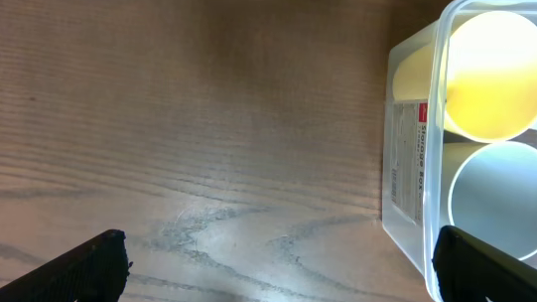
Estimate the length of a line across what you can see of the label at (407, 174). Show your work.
Physical size ≈ 7.9 cm
Edges: (406, 215), (410, 103)
Size in pixels = √((410 - 406)² + (215 - 103)²) = 112 px
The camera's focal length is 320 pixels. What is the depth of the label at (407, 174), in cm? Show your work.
Depth = focal length · physical size / size in pixels = 320 · 7.9 / 112 = 22.6 cm
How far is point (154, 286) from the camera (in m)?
0.273
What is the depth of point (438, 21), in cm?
18.5
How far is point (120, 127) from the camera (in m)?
0.260
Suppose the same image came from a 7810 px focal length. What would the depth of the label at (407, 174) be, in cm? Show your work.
Depth = focal length · physical size / size in pixels = 7810 · 7.9 / 112 = 550.9 cm
